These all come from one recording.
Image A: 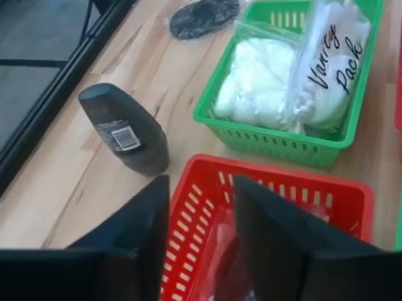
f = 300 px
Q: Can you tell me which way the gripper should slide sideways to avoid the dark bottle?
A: right
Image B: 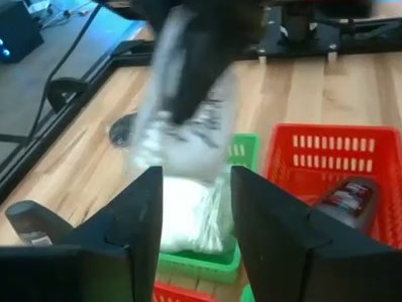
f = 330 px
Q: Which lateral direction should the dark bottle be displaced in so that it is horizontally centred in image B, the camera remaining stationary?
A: left
